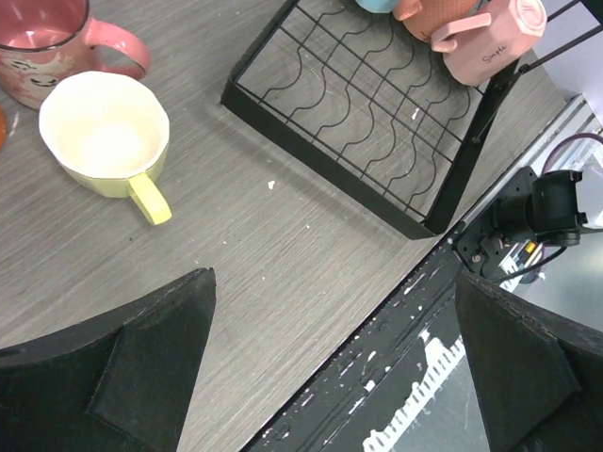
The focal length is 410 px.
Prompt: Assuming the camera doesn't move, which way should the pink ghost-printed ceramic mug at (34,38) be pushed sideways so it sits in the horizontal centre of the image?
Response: right

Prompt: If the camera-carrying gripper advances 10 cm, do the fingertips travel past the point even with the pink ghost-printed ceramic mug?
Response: no

